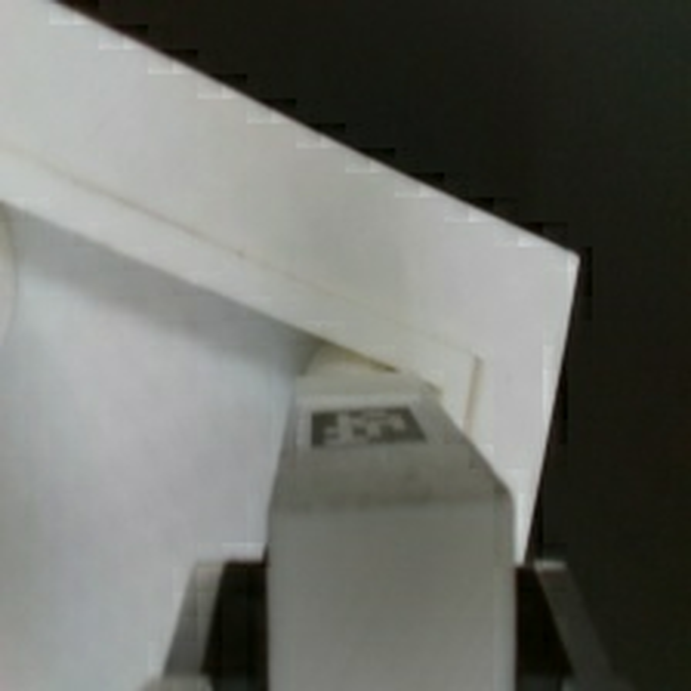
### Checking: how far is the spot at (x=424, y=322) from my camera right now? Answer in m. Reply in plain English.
The distance between the lens and the spot at (x=424, y=322) is 0.125 m.

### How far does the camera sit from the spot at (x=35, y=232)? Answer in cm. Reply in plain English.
Along the camera's viewing axis, the spot at (x=35, y=232) is 14.0 cm out.

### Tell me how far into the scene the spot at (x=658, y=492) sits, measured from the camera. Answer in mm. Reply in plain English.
The spot at (x=658, y=492) lies at roughly 168 mm from the camera.

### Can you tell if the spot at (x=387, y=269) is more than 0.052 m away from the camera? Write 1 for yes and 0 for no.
1

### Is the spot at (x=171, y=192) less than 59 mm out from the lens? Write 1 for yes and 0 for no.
0

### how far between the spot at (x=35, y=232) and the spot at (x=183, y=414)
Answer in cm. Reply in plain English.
Between the spot at (x=35, y=232) and the spot at (x=183, y=414), the distance is 5.0 cm.

